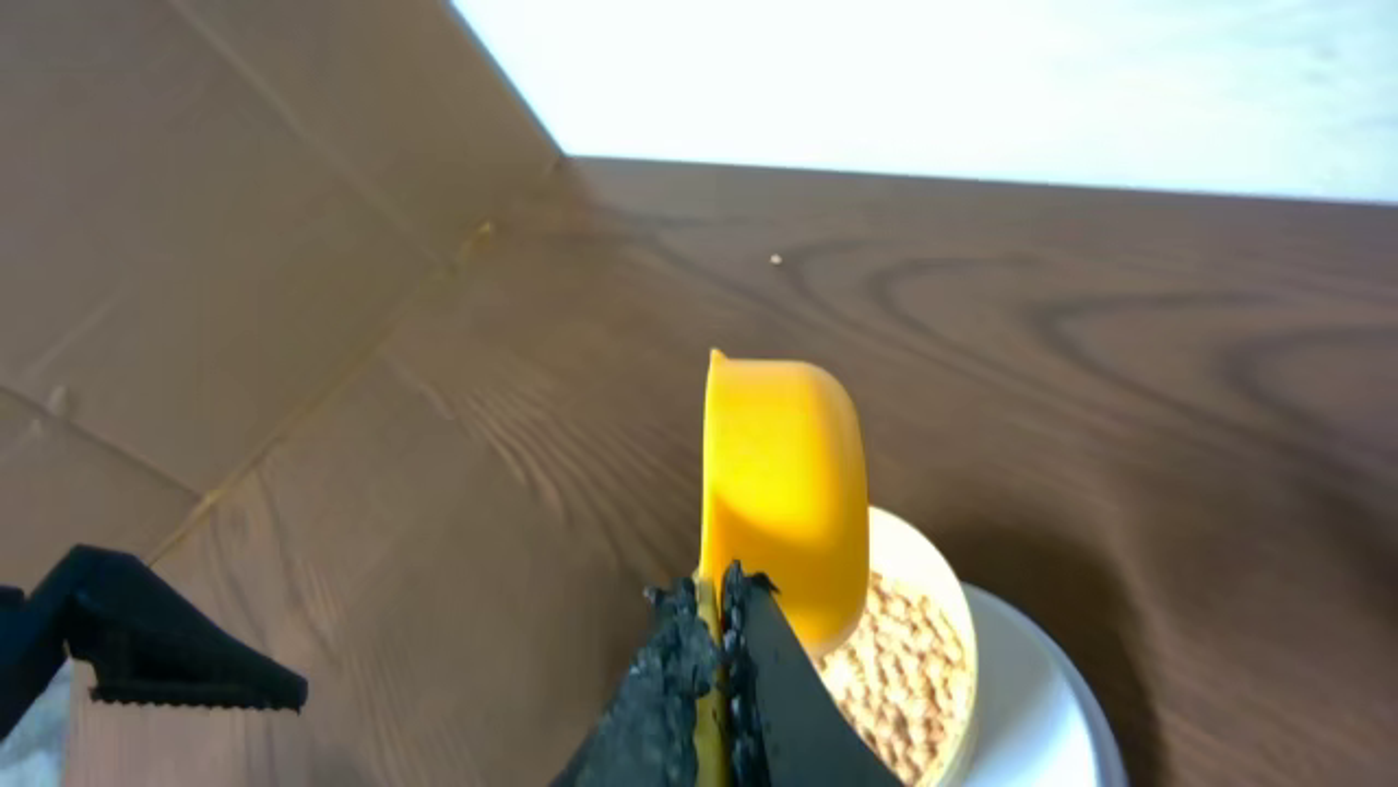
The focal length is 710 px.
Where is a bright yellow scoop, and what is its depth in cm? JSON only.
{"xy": [783, 449], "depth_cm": 12.5}
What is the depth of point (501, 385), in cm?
63.8
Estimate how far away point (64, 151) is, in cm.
65.1
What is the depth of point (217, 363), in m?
0.768
